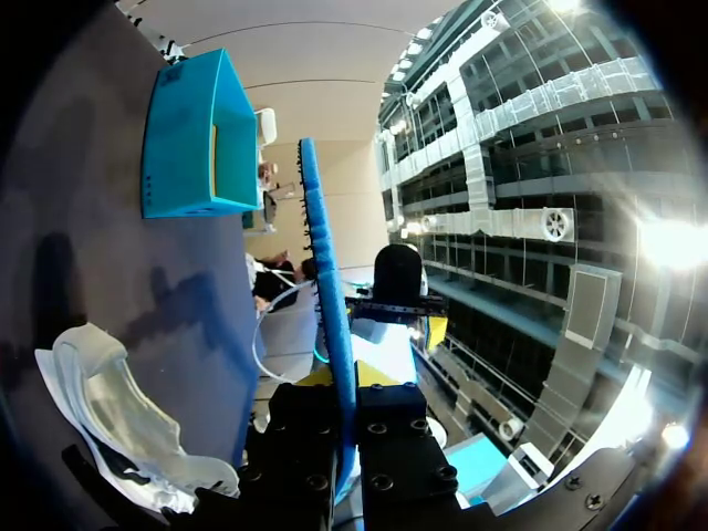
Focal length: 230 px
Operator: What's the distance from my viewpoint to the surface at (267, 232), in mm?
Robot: 2170 mm.
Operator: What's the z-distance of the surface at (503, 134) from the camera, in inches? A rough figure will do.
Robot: 118 in.
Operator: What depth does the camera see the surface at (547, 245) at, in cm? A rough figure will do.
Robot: 323 cm.
